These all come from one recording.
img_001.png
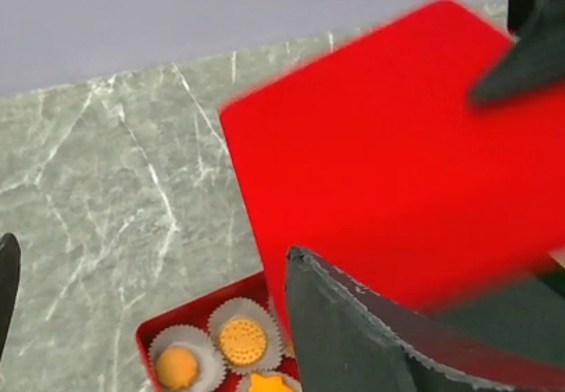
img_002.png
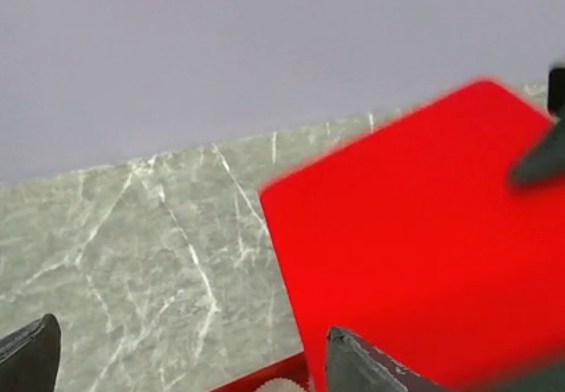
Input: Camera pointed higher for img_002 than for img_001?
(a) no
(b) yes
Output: (b)
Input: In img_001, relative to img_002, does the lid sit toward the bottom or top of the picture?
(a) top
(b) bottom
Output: (a)
